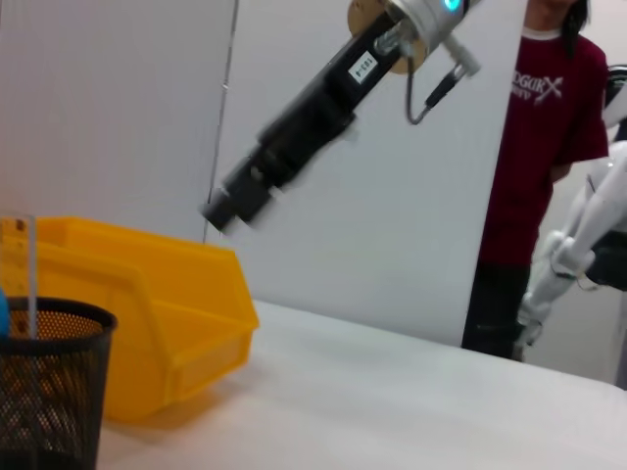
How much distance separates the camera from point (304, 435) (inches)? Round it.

18in

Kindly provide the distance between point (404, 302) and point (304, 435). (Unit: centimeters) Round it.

41cm

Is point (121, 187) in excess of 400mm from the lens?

Yes

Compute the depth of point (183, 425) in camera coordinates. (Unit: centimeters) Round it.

45cm

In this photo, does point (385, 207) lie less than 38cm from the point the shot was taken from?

No

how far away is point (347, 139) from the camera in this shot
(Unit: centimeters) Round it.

85cm

